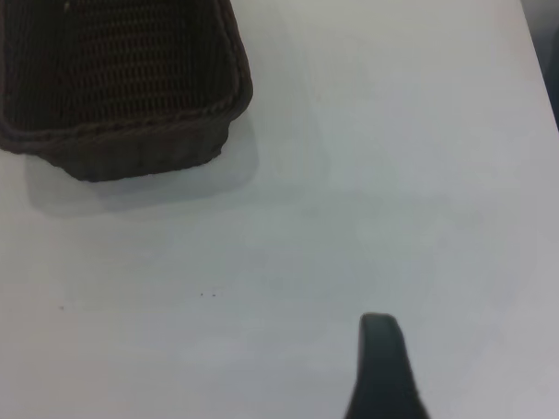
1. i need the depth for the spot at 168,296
45.3 centimeters.
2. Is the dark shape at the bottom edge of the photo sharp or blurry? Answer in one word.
Blurry
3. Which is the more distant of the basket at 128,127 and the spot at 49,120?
The spot at 49,120.
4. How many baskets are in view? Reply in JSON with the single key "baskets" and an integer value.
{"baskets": 1}
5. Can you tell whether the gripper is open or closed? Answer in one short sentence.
It can't be told for certain, as only one blurry dark finger-like shape is visible at the bottom edge.
